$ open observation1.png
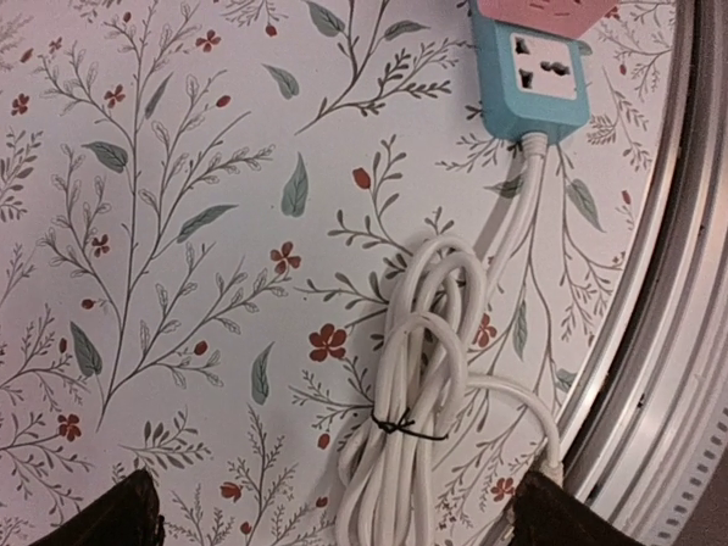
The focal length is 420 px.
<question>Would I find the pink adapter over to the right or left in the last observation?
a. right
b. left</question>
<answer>a.</answer>
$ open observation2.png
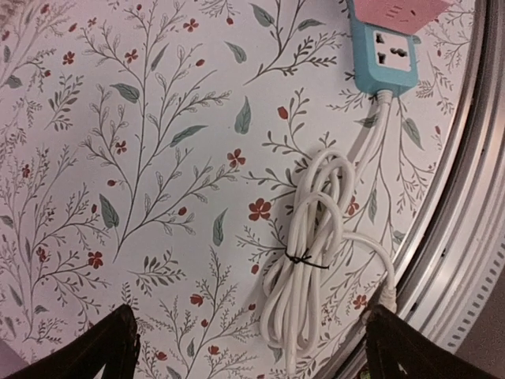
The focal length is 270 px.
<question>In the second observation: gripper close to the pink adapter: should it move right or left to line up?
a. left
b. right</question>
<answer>b.</answer>
